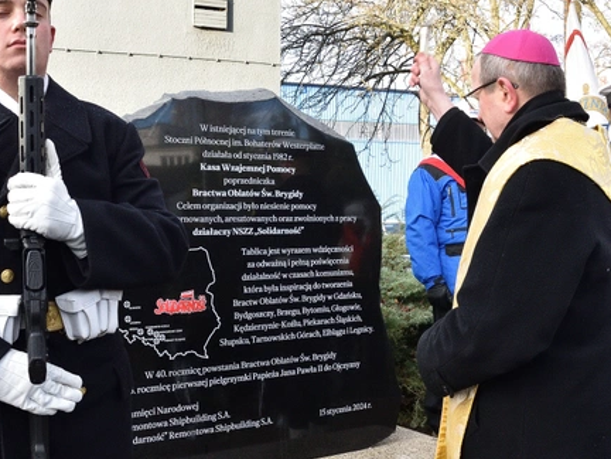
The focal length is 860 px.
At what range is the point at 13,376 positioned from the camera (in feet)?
5.68

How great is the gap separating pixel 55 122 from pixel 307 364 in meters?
2.44

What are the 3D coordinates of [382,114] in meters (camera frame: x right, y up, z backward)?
(1.71, 2.56, -19.32)

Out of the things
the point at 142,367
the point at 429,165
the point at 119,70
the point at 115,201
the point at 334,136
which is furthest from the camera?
the point at 119,70

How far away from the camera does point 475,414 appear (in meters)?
2.28

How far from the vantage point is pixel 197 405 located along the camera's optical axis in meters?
3.82

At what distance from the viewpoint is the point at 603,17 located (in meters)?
16.6

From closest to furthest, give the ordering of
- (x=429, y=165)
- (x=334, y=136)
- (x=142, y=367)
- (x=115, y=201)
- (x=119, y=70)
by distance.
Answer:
(x=115, y=201) < (x=142, y=367) < (x=334, y=136) < (x=429, y=165) < (x=119, y=70)

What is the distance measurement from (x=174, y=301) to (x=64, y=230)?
2023 mm

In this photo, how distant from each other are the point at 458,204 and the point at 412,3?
12742 mm

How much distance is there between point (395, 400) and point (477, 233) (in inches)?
92.7

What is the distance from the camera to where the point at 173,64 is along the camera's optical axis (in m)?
9.48

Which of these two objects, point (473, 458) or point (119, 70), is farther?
point (119, 70)

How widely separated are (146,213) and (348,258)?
2.37 metres

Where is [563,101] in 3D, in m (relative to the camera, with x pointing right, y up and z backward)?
(0.70, 0.35, -2.37)

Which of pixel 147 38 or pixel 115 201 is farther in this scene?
pixel 147 38

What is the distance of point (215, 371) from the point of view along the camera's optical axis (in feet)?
12.7

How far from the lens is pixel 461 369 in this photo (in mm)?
2180

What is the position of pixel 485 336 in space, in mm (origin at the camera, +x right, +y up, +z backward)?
(436, -259, -2113)

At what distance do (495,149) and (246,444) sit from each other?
2.14 meters

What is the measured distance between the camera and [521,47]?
2.39 metres

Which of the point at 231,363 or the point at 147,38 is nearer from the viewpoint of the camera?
the point at 231,363

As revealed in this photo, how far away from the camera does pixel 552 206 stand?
2.15 metres
